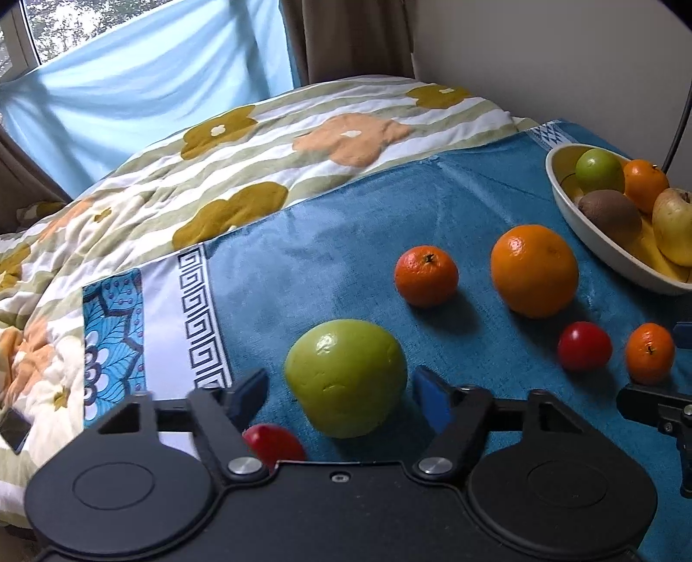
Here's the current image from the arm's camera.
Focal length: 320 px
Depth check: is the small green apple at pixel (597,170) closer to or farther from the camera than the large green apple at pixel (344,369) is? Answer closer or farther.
Farther
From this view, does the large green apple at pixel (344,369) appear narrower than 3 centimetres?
No
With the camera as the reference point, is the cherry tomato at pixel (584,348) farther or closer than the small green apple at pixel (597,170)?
Closer
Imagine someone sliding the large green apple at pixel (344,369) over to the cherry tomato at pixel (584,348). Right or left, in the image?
Right
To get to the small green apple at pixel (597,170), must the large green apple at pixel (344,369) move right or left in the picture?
Right
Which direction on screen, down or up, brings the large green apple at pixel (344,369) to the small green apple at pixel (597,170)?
Up
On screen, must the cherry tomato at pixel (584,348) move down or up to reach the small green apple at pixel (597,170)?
Up
